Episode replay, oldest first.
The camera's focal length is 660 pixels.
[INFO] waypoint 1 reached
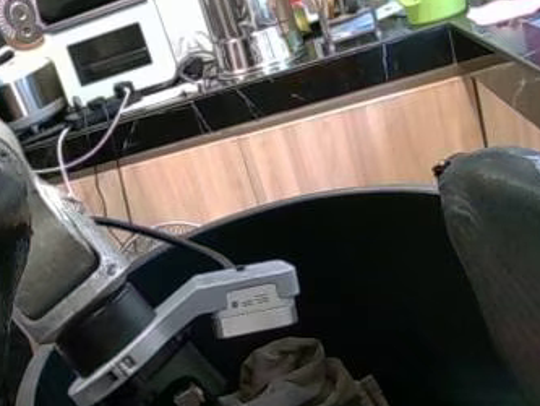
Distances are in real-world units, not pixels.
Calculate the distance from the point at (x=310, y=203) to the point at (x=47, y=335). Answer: About 25.5 cm
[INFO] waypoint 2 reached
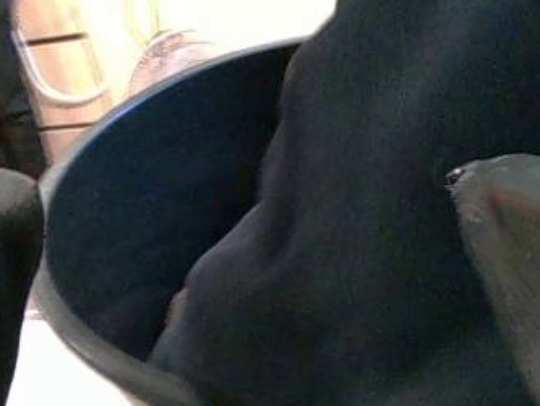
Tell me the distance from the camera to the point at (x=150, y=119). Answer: About 37.7 cm
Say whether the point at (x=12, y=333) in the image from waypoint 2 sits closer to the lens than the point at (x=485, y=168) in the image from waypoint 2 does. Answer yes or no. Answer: Yes
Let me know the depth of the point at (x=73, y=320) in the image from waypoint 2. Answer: About 22.8 cm
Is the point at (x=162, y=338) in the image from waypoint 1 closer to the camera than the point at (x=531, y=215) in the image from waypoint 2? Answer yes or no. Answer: No
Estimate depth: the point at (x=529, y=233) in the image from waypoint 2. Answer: About 8.9 cm
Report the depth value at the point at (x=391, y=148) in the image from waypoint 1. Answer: About 130.3 cm
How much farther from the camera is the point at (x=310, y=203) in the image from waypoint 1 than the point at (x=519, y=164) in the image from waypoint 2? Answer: 39.5 cm
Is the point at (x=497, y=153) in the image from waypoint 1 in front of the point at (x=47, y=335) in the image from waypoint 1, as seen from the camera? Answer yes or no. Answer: Yes
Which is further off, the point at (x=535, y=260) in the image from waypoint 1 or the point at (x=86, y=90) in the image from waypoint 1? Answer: The point at (x=86, y=90) in the image from waypoint 1
